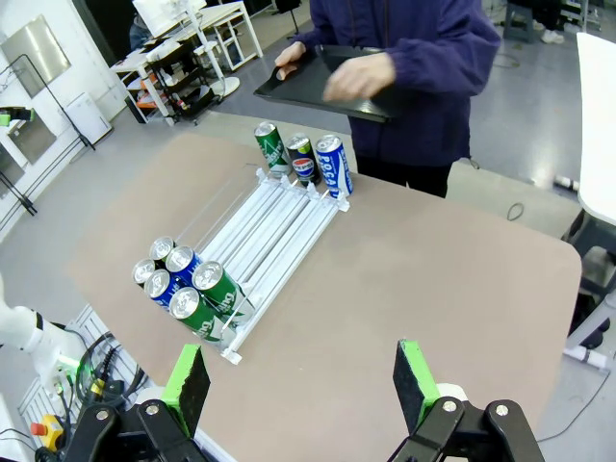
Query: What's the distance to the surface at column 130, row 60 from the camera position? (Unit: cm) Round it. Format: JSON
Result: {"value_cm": 264}
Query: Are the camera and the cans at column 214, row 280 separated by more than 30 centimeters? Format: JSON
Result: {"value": true}
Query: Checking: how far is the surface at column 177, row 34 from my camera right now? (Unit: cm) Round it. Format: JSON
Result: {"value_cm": 257}
